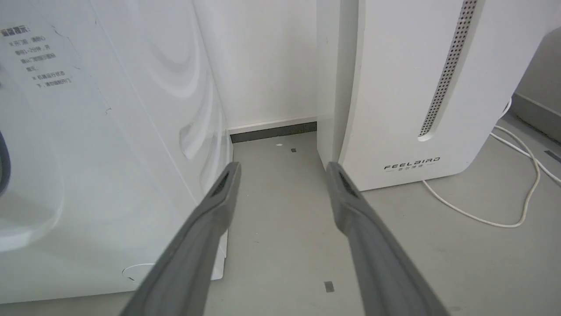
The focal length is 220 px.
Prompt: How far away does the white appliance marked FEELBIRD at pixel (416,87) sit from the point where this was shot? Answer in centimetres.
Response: about 39.2 centimetres

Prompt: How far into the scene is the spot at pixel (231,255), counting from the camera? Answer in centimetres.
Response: about 51.0 centimetres

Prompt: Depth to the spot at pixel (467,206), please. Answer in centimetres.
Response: about 53.4 centimetres

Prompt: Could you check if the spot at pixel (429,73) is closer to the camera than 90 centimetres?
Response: yes

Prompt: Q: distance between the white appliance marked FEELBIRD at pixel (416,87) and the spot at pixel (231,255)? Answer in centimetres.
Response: about 52.8 centimetres

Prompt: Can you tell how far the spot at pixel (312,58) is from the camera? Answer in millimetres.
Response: about 679 millimetres

